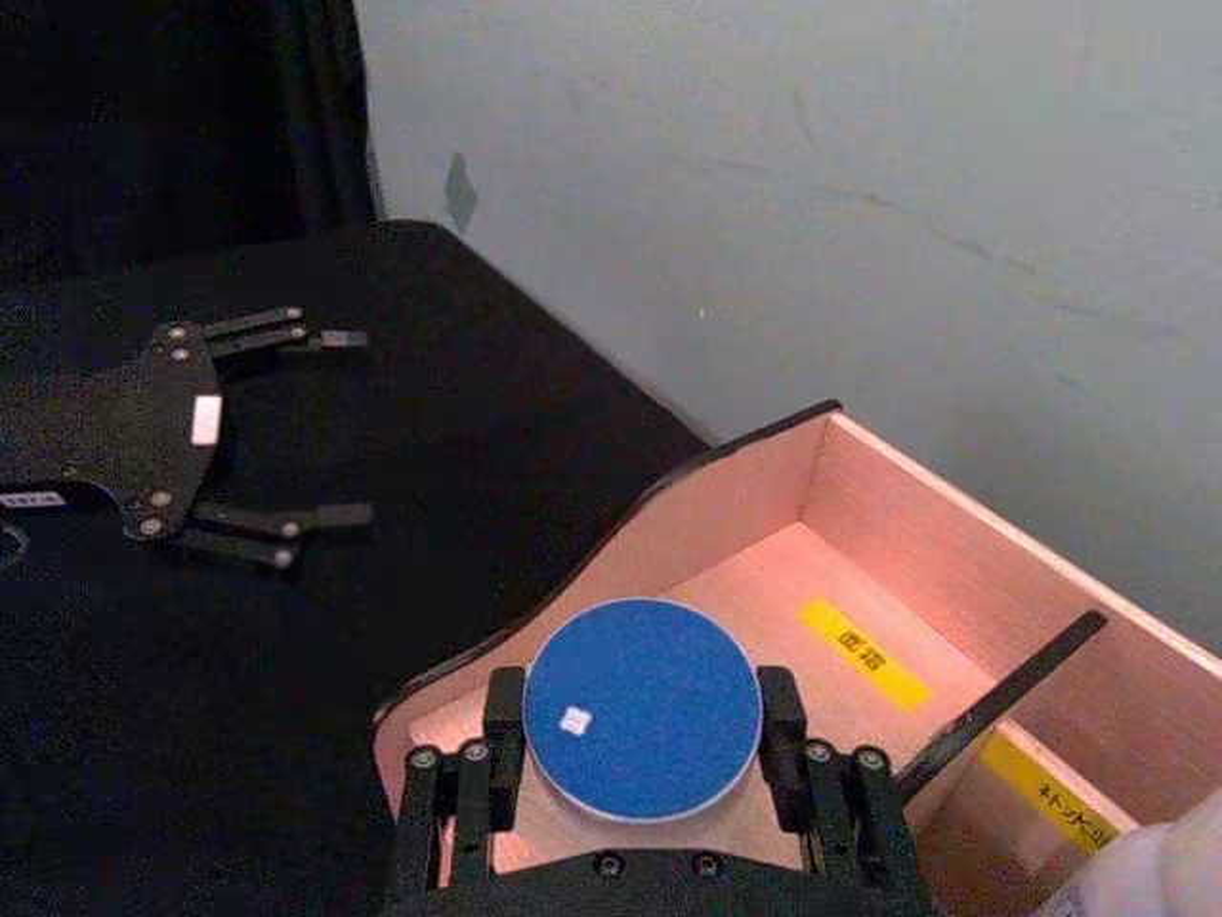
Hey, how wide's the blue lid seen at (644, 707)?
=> Best guess: 4.7 cm.
